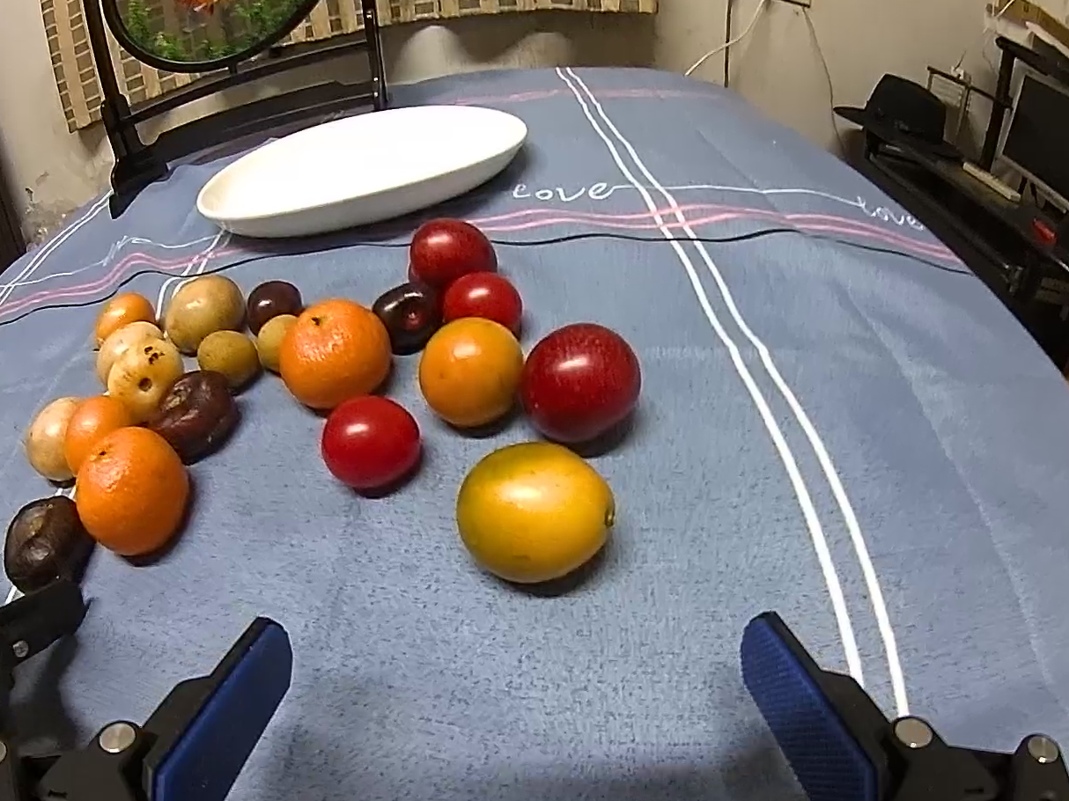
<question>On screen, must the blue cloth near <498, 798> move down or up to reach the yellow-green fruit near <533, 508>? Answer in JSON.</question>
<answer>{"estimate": "up"}</answer>
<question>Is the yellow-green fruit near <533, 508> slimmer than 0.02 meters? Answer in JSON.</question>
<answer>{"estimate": false}</answer>
